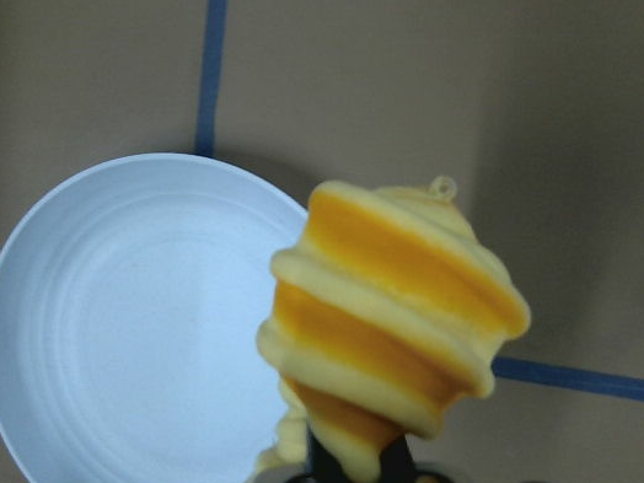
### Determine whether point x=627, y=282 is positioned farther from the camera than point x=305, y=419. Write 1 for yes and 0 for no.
1

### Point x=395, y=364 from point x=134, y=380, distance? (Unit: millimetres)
Roughly 214 mm

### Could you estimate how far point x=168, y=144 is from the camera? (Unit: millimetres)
Roughly 285 mm

